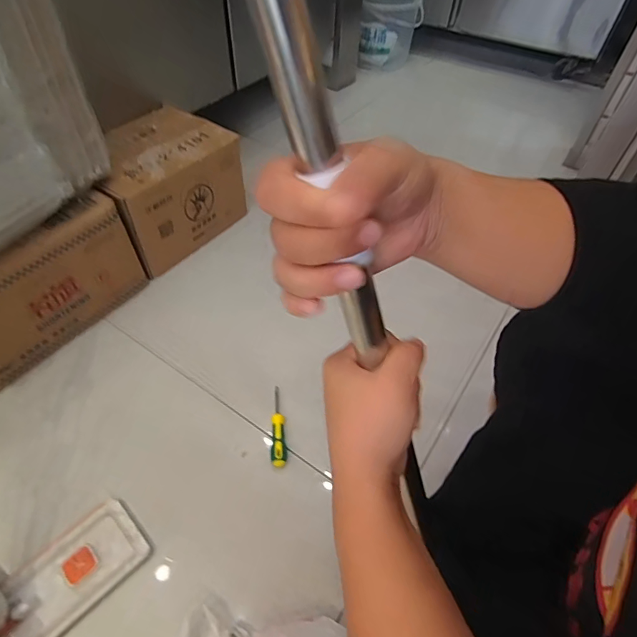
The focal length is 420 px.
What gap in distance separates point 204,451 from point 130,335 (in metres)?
0.317

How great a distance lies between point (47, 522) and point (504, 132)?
1837 millimetres

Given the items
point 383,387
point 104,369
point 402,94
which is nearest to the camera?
point 383,387

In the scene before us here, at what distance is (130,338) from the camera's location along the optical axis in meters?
0.887

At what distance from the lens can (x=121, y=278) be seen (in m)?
0.910

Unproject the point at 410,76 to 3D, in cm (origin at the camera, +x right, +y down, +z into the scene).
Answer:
(37.2, -98.0, 170.7)

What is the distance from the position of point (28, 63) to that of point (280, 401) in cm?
66.6

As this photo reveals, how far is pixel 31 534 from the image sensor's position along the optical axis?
25.20 inches

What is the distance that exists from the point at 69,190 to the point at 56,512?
54.3 cm

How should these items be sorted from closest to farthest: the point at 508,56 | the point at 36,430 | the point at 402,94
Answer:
1. the point at 36,430
2. the point at 402,94
3. the point at 508,56

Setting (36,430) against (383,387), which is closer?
(383,387)

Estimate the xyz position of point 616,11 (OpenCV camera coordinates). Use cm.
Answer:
(108.5, -111.6, 153.6)

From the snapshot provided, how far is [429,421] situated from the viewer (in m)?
0.789

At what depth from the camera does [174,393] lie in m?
0.819

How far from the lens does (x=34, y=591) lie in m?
0.596

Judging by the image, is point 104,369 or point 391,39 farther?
point 391,39

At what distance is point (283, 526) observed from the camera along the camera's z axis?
68.1cm

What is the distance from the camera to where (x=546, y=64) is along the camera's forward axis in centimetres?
189.0

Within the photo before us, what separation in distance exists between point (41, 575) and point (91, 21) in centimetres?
103.5

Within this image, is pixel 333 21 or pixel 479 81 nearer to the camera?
pixel 333 21

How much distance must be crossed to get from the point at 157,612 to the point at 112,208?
2.262 feet

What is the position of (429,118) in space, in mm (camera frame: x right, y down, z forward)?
(433, -784, 1654)

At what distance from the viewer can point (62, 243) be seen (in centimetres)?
76.2
